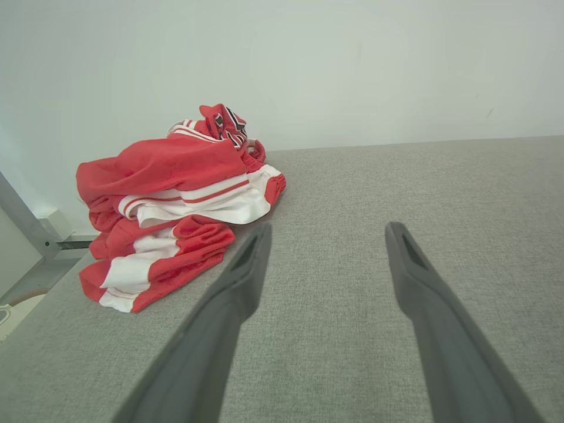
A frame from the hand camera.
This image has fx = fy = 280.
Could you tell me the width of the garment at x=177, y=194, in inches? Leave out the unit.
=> 5.5
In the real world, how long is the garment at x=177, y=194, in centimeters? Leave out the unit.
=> 24.8
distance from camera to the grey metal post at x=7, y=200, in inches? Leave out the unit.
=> 27.0
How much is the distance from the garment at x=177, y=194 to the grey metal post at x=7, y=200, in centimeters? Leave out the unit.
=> 80.1
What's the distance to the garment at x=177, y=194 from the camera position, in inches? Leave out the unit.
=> 10.3
